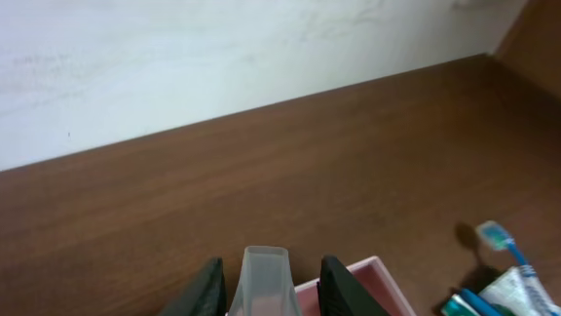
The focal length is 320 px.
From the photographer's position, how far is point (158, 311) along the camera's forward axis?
32.1 cm

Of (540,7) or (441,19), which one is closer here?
(441,19)

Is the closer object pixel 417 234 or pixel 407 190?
pixel 417 234

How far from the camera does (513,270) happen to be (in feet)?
1.192

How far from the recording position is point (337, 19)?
499 mm

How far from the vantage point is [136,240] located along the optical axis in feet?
1.217

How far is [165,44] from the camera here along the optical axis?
39.8 cm

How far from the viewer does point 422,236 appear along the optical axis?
415mm

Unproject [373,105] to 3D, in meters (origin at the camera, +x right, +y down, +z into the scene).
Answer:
(0.174, -0.098, 0.597)

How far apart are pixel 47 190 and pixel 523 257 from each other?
0.624 meters

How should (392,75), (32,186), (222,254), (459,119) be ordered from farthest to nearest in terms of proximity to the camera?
1. (392,75)
2. (459,119)
3. (32,186)
4. (222,254)

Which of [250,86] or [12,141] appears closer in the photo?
[12,141]

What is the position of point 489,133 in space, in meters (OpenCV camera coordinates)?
(0.381, -0.045, 0.578)

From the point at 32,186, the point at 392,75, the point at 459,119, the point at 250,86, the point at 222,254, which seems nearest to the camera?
the point at 222,254

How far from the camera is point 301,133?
1.728 feet

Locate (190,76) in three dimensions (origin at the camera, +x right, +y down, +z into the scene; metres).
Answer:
(-0.128, -0.116, 0.448)

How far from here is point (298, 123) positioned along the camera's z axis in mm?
541

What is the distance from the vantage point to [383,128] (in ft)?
1.824

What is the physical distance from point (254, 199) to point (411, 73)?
1.567 feet

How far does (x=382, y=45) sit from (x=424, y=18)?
0.308ft

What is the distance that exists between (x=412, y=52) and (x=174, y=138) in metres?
0.499

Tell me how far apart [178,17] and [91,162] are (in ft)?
0.775

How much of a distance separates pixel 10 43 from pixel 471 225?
593mm
